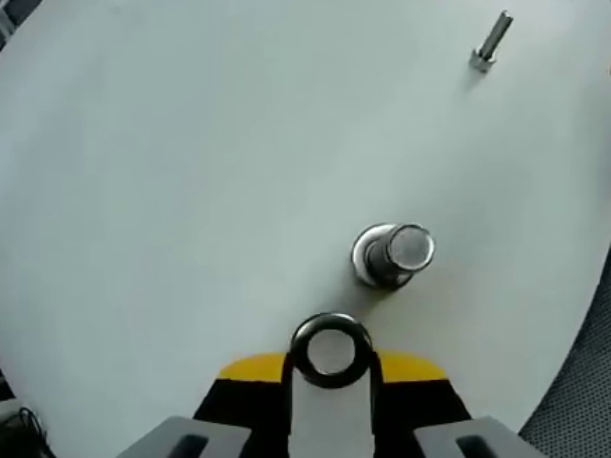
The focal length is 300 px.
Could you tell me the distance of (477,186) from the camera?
16.9 centimetres

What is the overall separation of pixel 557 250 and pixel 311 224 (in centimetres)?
17.8

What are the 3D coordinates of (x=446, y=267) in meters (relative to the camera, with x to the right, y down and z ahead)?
(0.085, 0.024, 0.163)

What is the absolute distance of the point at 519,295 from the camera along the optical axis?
15.4cm

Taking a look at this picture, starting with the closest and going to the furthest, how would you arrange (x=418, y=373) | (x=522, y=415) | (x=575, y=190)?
(x=418, y=373)
(x=522, y=415)
(x=575, y=190)

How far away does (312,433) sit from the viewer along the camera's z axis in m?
0.153

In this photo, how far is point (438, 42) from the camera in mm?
191

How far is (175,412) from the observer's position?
0.531ft

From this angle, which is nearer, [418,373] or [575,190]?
[418,373]

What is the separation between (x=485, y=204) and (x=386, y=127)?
0.273 ft

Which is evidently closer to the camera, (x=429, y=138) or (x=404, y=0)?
(x=429, y=138)

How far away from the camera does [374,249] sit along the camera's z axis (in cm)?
13.7

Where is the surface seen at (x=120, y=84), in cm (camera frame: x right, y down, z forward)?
(-17.6, -13.3, 21.4)

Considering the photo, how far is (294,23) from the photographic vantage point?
20.5 cm

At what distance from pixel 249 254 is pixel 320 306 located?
5.2 cm

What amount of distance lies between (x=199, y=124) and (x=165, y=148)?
0.030 metres

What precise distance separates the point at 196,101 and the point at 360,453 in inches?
10.68

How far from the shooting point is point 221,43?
8.19 inches

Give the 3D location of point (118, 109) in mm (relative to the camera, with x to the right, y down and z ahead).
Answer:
(-168, -103, 208)

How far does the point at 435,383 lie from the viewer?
0.074 metres

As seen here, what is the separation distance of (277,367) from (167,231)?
131 mm

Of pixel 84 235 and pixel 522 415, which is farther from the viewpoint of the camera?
pixel 84 235

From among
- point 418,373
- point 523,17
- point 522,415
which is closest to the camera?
point 418,373
